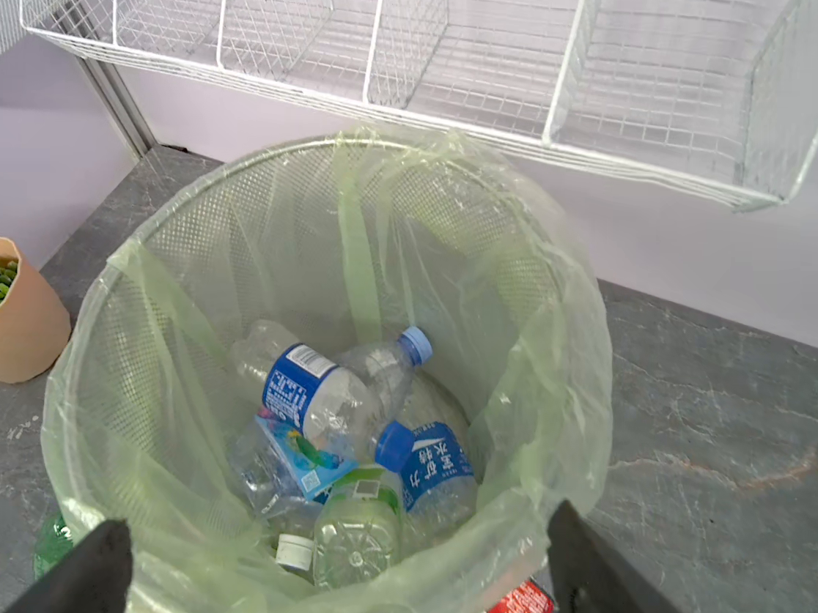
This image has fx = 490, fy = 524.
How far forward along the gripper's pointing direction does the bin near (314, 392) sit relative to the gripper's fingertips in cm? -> around 22.3 cm
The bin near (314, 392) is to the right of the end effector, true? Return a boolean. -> false
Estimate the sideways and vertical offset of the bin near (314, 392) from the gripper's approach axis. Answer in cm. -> left by 1.5 cm, down by 15.2 cm
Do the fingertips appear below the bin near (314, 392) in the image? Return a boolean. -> true
